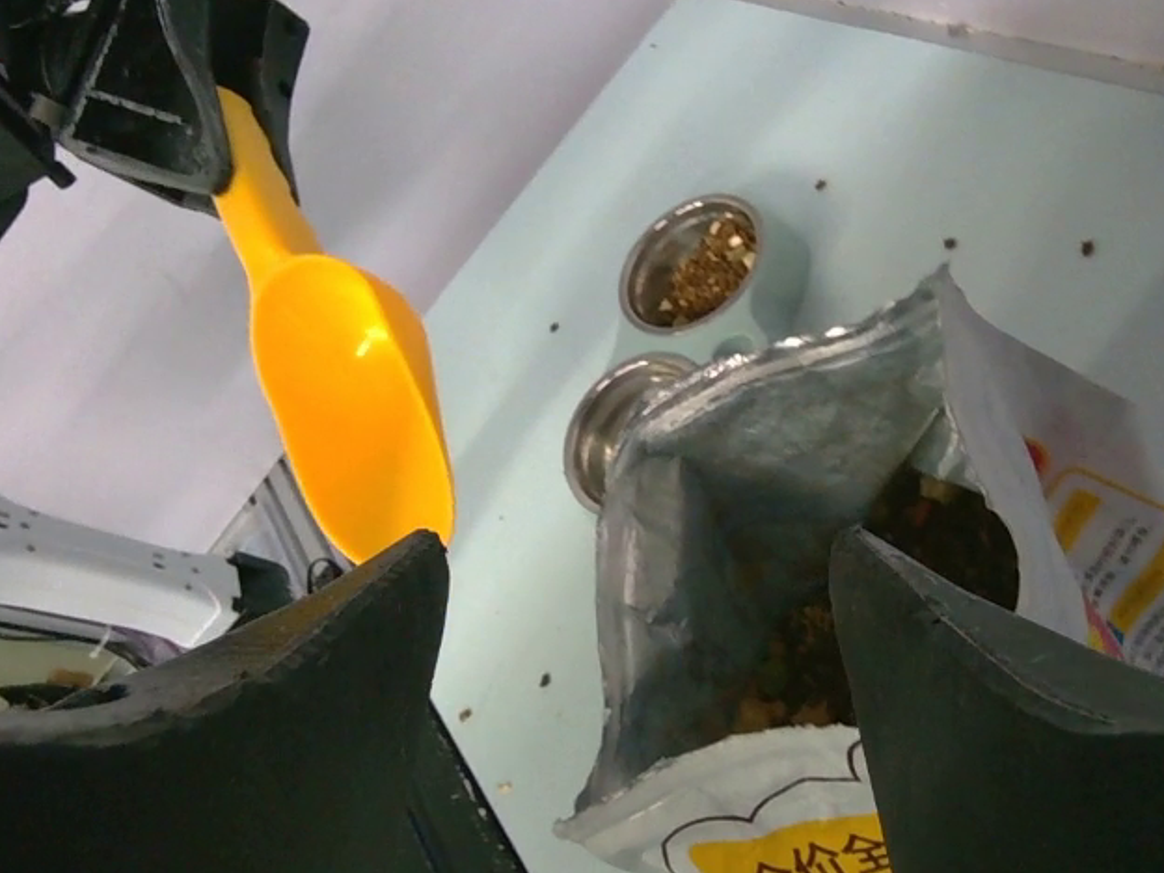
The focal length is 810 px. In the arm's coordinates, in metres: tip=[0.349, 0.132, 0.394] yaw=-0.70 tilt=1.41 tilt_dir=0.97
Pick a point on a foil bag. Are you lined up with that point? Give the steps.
Foil bag: pixel (1131, 557)
Spot straight below the gripper: (1011, 759)
Gap right in the image ≈ 0.081 m
Gap up in the image ≈ 0.039 m
Image right, in the arm's axes = (cos(yaw), sin(yaw)) = (cos(-0.70), sin(-0.70)) = (0.765, -0.644)
Image up, in the arm's axes = (-sin(yaw), cos(yaw)) = (0.644, 0.765)
Move = gap right · image right + gap up · image up = 0.081 · (0.765, -0.644) + 0.039 · (0.644, 0.765) = (0.087, -0.022) m
Goal = tip + move = (0.349, 0.132) + (0.087, -0.022) = (0.436, 0.110) m
Distance to move = √(0.087² + (-0.022)²) = 0.090 m
Lined up (within 0.02 m)? 0.090 ≥ 0.02, so no
